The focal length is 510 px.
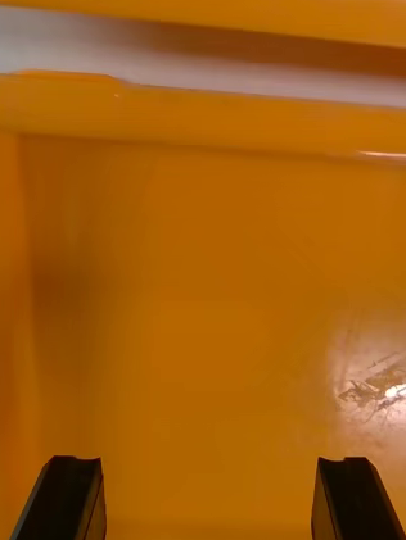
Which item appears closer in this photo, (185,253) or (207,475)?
(185,253)

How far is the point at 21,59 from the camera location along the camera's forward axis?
187 mm

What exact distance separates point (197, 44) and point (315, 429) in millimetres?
193

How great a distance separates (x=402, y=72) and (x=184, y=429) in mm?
194

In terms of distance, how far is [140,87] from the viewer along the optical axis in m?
0.13

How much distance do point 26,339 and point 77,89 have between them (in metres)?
0.14

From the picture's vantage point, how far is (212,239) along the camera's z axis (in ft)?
0.71

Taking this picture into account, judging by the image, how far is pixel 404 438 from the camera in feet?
0.88

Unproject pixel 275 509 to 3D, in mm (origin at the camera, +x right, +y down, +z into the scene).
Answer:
(40, 132, 290)

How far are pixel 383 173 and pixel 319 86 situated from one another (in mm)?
45

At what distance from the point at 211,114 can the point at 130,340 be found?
0.448 ft

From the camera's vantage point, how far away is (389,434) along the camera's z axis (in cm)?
26.6

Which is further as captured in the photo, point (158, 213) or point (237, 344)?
point (237, 344)

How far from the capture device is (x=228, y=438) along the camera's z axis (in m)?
0.27

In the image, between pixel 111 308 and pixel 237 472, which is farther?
pixel 237 472

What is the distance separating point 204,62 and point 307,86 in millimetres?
41

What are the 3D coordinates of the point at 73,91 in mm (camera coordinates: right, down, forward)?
(-33, -46, 127)

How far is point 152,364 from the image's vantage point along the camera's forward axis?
0.25 m

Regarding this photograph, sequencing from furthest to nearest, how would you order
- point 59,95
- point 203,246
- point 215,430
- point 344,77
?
point 215,430, point 203,246, point 344,77, point 59,95

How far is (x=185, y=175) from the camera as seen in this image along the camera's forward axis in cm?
20.4

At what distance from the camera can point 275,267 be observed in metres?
0.22

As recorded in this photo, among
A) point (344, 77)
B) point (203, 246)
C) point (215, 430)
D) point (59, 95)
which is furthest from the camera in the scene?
point (215, 430)

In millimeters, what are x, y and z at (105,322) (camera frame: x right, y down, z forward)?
(-44, 24, 235)
